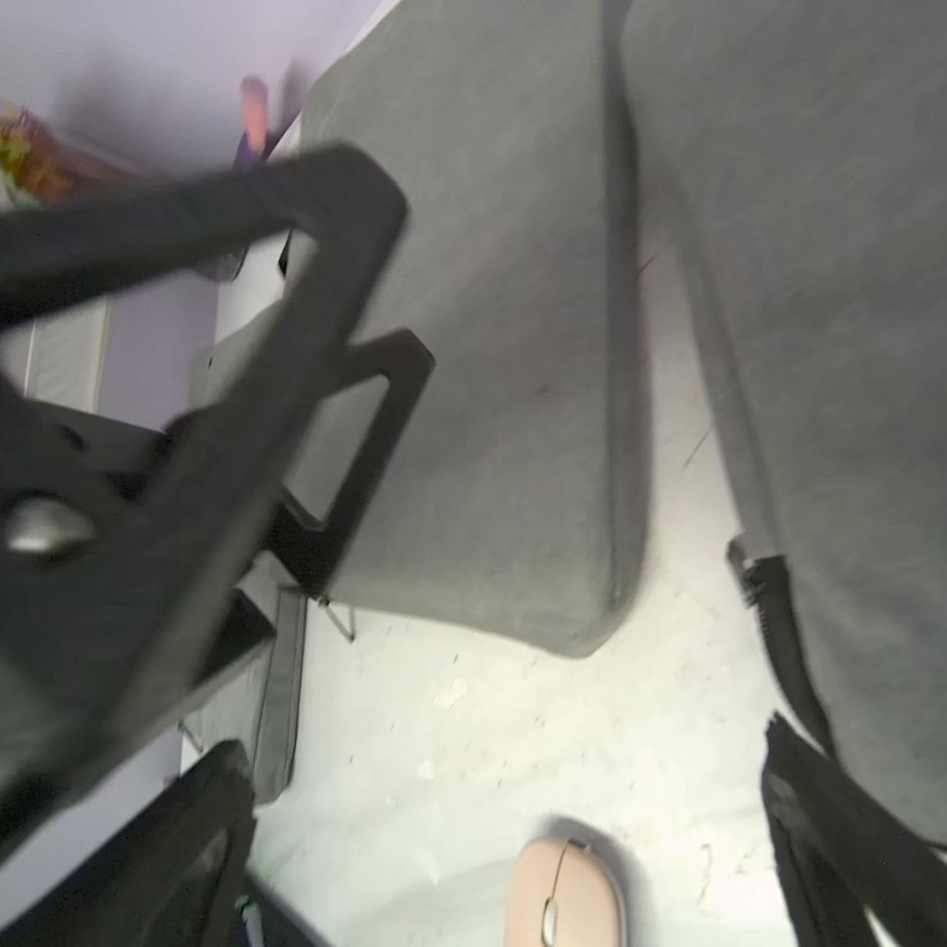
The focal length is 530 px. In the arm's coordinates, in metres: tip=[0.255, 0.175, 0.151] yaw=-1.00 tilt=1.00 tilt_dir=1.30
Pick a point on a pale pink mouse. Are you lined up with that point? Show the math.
Pale pink mouse: pixel (567, 898)
Going straight down, the gripper lands at: (784, 684)
Gap right in the image ~ -0.086 m
Gap up in the image ~ -0.087 m
Image right, in the arm's axes = (cos(yaw), sin(yaw)) = (cos(-1.00), sin(-1.00)) = (0.540, -0.841)
Image up, in the arm's axes = (-sin(yaw), cos(yaw)) = (0.841, 0.540)
Move = gap right * image right + gap up * image up = -0.086 * (0.540, -0.841) + (-0.087) * (0.841, 0.540) = (-0.120, 0.025) m
Goal = tip + move = (0.255, 0.175) + (-0.120, 0.025) = (0.135, 0.200) m
Distance to move = sqrt((-0.120)**2 + 0.025**2) = 0.123 m
Lined up (within 0.02 m)? 0.123 >= 0.02, so no
